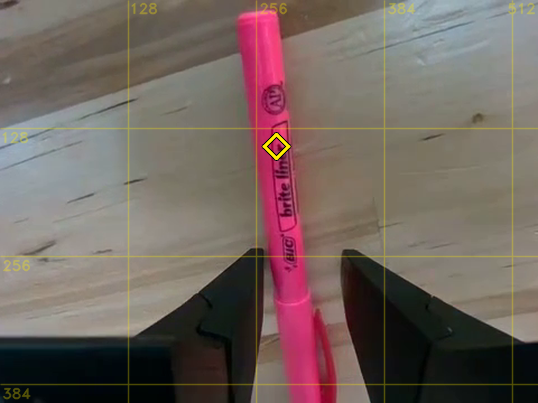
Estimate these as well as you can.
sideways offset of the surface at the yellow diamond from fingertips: 0.010m to the left
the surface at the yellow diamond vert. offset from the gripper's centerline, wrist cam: 0.039m up
